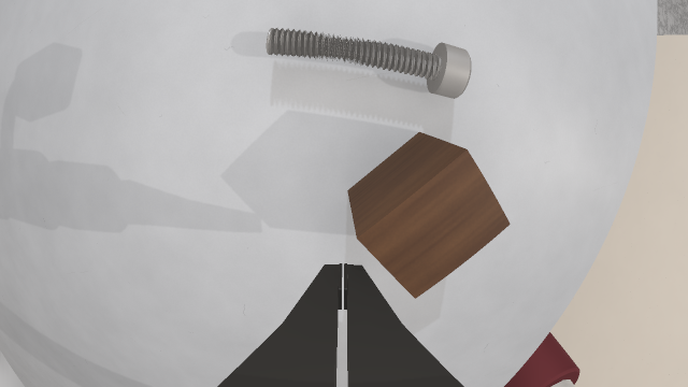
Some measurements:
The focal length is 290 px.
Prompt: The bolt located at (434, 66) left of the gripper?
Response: no

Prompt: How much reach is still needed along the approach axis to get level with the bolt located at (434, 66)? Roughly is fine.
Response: 1 inch

